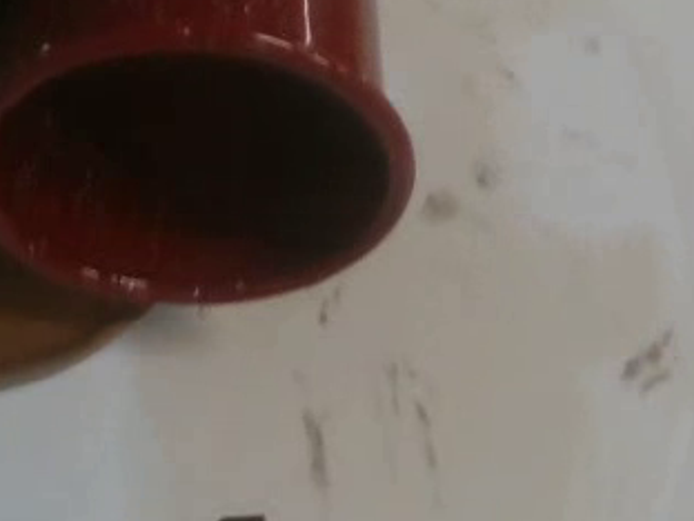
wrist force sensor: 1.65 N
Input: Point (x=470, y=274) — depth, in cm?
Output: 40.1 centimeters
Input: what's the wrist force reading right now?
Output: 1.65 N
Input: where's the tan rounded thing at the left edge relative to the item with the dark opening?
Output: It's just below the red cup-like item, partly hidden behind its rim.
Input: How far off is point (x=528, y=214) from whoever took this picture, in cm?
Output: 41.7 centimeters
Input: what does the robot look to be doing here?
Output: It seems to be handling a red cup or mug above a scuffed pale surface, though the exact task isn't clear.
Input: what is distance of the red mug near (x=190, y=76) to the camera
Report lengths in cm.
Output: 35.2 centimeters
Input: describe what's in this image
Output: A close-up, slightly blurry view of a glossy red cup-like object with its dark opening showing, a tan rounded shape at the left, and a pale surface with dark smudges behind.
